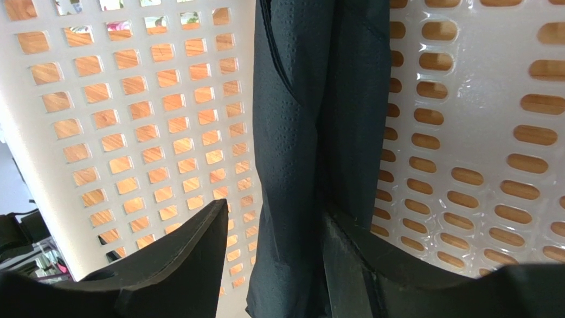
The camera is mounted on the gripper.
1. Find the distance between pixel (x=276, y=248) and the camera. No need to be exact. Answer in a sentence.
The scene depth at pixel (x=276, y=248) is 14 cm.
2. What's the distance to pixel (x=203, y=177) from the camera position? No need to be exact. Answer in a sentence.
The image puts pixel (x=203, y=177) at a depth of 17 cm.
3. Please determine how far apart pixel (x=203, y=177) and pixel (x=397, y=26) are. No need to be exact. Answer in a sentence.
The direct distance between pixel (x=203, y=177) and pixel (x=397, y=26) works out to 11 cm.
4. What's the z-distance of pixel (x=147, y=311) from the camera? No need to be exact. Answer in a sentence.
Pixel (x=147, y=311) sits 6 cm from the camera.
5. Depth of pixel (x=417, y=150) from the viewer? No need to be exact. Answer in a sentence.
The scene depth at pixel (x=417, y=150) is 13 cm.
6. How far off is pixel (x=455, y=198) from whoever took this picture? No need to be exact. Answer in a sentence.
From where the picture was taken, pixel (x=455, y=198) is about 13 cm away.
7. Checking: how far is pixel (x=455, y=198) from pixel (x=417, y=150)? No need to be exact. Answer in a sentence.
A string stretched from pixel (x=455, y=198) to pixel (x=417, y=150) would measure 2 cm.
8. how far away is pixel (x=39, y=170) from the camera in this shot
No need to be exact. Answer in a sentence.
In this image, the depth of pixel (x=39, y=170) is roughly 13 cm.
